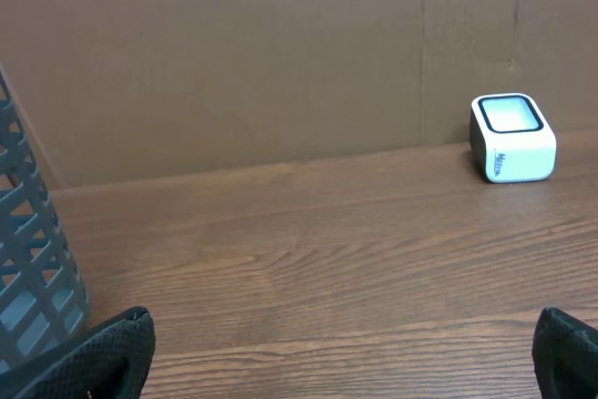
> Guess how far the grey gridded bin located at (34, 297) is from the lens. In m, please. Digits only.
0.241
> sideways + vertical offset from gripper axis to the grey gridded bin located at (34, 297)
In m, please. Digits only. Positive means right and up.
[-0.205, -0.093]
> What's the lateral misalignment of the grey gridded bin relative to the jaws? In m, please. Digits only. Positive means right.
-0.205
